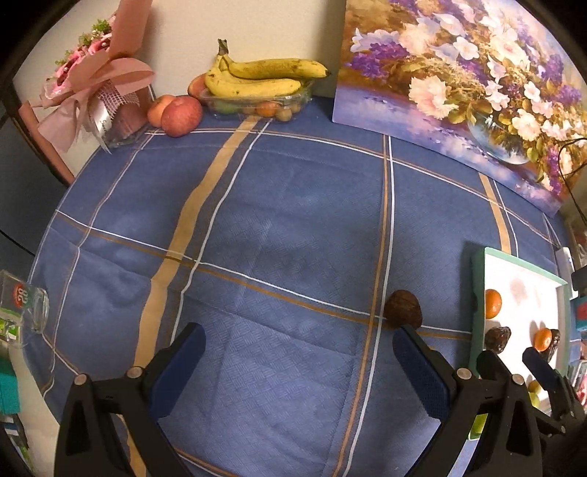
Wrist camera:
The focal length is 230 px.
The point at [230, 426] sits 16.3 cm from the camera.
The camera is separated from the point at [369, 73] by 24.0 cm.
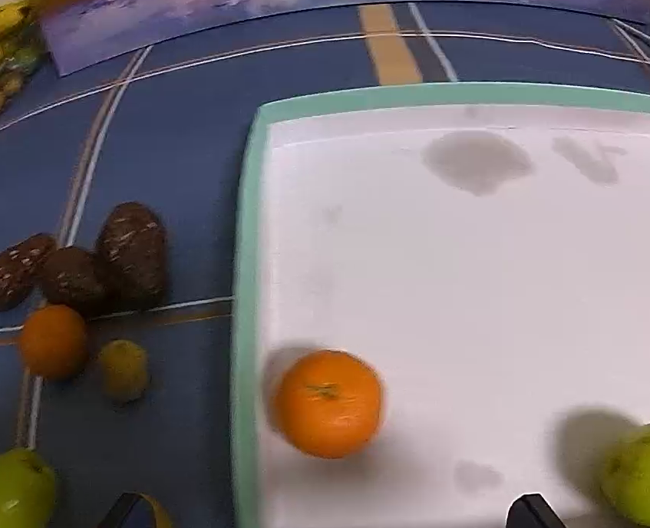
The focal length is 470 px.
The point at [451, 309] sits 19.5 cm from the camera.
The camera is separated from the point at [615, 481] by 12.7 cm.
